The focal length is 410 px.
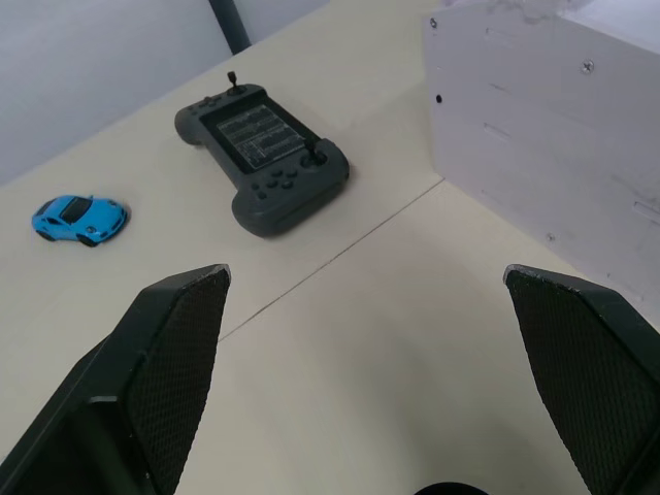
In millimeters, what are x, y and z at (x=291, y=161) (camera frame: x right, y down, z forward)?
(-31, -64, 310)

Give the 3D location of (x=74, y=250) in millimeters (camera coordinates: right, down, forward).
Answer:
(-233, 5, 365)

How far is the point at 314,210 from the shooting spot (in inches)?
12.29

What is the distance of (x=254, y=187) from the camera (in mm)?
296

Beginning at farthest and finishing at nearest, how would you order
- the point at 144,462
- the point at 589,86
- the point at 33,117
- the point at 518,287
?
the point at 33,117
the point at 589,86
the point at 518,287
the point at 144,462

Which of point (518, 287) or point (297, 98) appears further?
point (297, 98)

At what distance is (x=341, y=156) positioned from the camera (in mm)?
309

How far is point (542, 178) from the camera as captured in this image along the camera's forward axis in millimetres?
214

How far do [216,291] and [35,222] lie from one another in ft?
1.203

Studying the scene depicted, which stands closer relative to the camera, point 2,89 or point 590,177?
point 590,177

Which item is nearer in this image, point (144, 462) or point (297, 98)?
point (144, 462)

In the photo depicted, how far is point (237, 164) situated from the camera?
1.063 ft

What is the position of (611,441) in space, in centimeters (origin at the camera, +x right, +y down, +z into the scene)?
(4.4, 3.1, 6.4)

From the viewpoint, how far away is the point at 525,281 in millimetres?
92

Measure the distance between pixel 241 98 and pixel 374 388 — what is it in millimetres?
296

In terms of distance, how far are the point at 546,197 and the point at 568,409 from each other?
6.79 inches

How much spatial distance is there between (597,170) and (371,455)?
0.174 meters

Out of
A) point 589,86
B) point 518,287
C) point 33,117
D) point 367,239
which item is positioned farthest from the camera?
point 33,117

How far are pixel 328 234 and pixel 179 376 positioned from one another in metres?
0.237

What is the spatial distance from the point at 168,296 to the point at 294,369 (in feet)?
0.627

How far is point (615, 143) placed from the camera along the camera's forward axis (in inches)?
6.46

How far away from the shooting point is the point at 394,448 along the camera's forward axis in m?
0.206

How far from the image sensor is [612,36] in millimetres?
147
